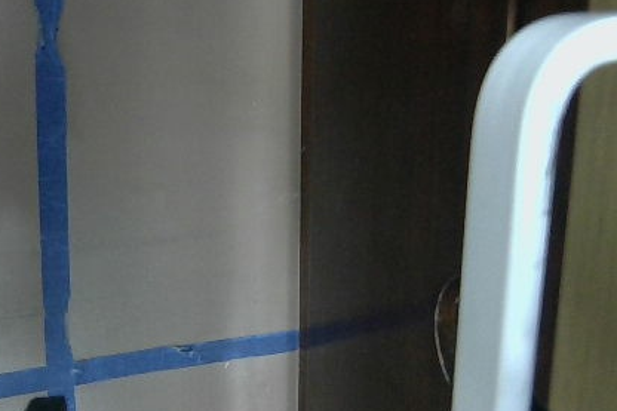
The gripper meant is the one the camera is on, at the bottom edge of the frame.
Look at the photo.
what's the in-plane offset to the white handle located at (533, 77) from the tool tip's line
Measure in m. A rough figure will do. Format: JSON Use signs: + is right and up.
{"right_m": 0.04, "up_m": 0.08}
